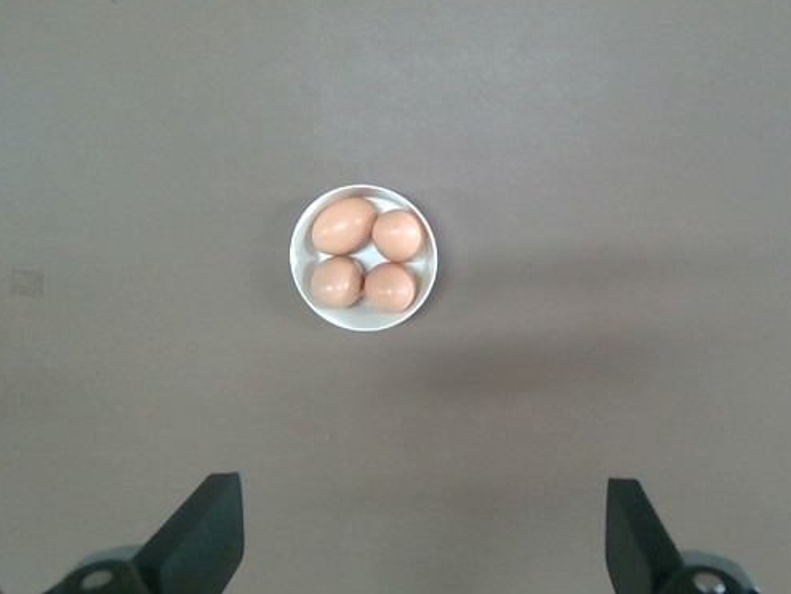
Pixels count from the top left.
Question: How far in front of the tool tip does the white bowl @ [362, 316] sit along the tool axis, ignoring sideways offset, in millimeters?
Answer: Approximately 350mm.

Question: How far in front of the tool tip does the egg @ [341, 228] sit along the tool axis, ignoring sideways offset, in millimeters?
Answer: Approximately 345mm.

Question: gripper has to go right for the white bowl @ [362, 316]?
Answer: No.

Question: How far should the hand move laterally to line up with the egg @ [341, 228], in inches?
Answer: Left: 3.6in.

